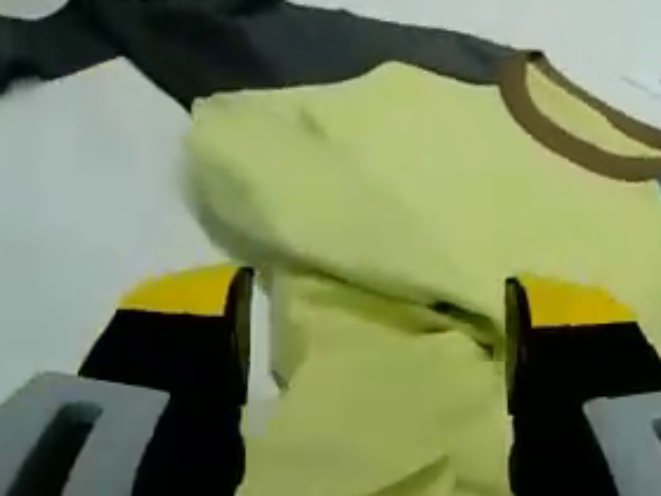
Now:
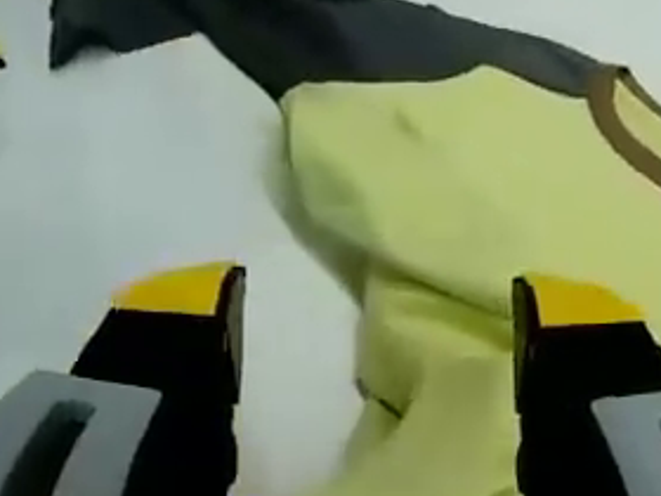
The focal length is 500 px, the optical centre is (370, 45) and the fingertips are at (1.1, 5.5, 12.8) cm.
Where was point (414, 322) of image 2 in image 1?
[316, 311]
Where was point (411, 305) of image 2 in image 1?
[314, 295]
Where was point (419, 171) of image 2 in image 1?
[323, 169]
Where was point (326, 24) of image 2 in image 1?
[240, 38]
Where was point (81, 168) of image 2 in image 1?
[15, 192]
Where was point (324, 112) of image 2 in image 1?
[228, 120]
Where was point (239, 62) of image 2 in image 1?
[159, 81]
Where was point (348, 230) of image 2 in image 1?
[251, 228]
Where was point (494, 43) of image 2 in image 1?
[403, 40]
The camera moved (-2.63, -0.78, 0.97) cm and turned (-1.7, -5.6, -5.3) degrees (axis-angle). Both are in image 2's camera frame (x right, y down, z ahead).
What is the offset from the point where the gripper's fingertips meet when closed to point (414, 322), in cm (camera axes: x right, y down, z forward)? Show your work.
In image 1: (316, 311)
Lens distortion: too large to triangulate
Estimated depth: about 15.9 cm
Right of the camera: about 1.6 cm
Down from the camera: about 9.9 cm
Offset = (right, down, depth) - fingertips = (1.6, 9.9, 15.9) - (1.1, 5.5, 12.8) = (0.5, 4.4, 3.1) cm
Would closing now pinch that exact spot? no
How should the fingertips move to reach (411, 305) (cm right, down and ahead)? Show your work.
In image 1: (314, 295)
Lens distortion: too large to triangulate
Estimated depth: about 16.6 cm
Right of the camera: about 1.5 cm
Down from the camera: about 9.6 cm
Offset = (right, down, depth) - fingertips = (1.5, 9.6, 16.6) - (1.1, 5.5, 12.8) = (0.4, 4.1, 3.8) cm
Would closing now pinch that exact spot? no
